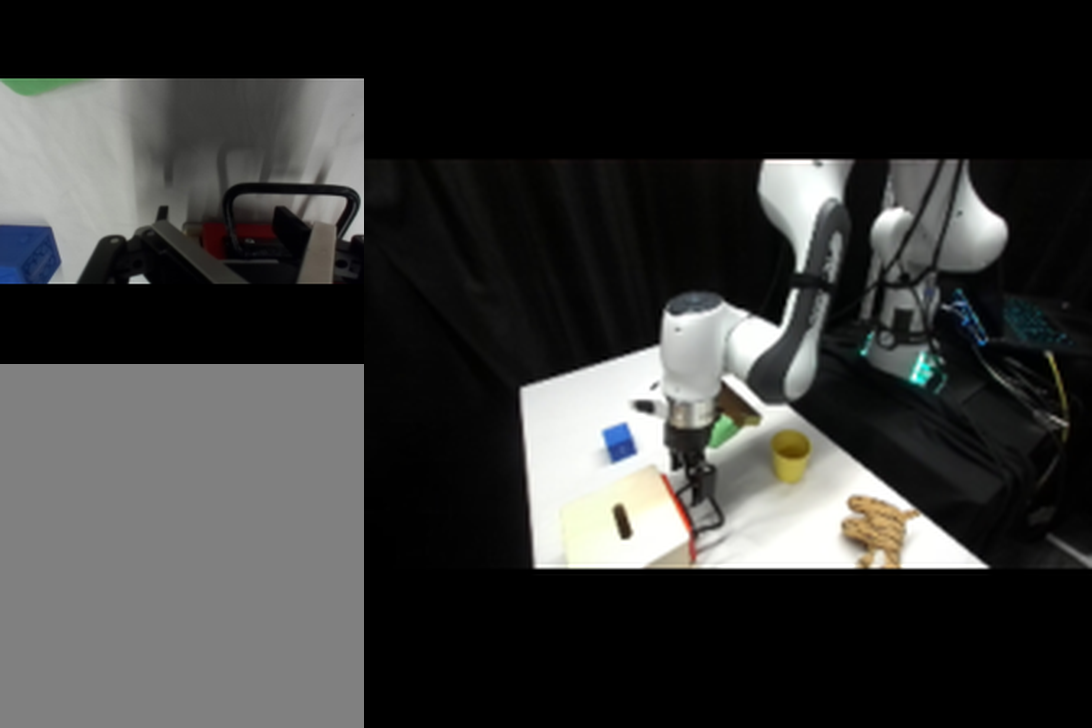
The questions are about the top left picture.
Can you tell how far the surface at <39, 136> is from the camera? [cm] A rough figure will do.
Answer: Looks like 17 cm.
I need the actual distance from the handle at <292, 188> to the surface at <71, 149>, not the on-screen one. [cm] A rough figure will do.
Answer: Roughly 19 cm in a straight line.
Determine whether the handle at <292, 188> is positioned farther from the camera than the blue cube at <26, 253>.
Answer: nope
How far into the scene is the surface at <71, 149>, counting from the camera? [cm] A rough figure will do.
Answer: Around 18 cm.
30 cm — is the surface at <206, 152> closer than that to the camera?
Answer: yep
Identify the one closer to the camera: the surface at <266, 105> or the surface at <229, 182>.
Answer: The surface at <266, 105> is nearer the lens.
